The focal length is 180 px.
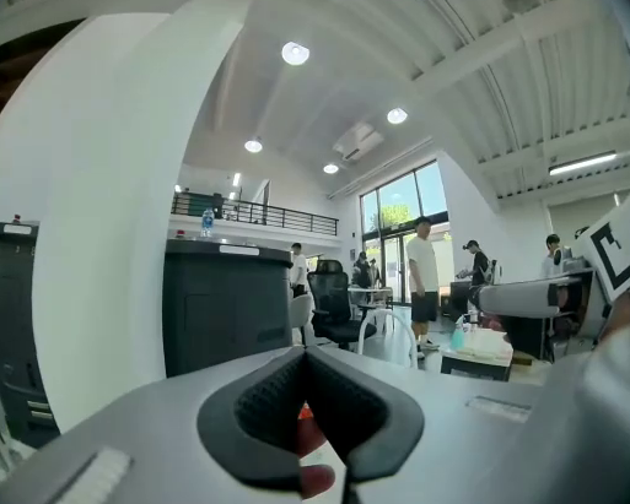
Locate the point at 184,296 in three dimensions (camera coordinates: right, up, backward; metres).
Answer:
(-0.393, -0.133, -0.480)

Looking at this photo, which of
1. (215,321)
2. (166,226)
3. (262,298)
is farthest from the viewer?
(262,298)

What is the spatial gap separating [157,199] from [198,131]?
6.30m

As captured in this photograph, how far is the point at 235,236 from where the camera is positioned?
17.343 ft

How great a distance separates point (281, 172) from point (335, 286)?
532.6 cm

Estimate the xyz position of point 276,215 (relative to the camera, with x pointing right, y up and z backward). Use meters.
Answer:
(-1.298, 1.269, -6.198)

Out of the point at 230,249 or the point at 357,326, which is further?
the point at 357,326

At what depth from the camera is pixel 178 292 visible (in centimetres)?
47.2

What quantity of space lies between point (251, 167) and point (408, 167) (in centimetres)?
497.2

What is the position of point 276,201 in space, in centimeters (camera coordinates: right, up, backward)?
(-131.0, 175.4, -622.4)

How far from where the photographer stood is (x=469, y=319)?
100.6 cm

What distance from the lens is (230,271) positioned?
567mm

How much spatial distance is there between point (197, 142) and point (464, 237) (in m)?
7.73

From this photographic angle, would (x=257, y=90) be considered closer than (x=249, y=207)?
Yes

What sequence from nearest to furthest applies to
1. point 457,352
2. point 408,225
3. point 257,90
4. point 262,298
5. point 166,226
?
point 166,226
point 262,298
point 457,352
point 257,90
point 408,225

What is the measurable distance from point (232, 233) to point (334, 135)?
14.269 ft

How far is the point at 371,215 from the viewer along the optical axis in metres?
6.43

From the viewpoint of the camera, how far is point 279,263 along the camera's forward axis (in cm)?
67.6

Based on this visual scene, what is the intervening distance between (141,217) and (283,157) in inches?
260.03

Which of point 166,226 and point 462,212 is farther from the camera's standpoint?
point 462,212

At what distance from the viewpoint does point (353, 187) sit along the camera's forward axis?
6.47m

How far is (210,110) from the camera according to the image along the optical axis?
4.19 m

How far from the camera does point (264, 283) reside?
646mm
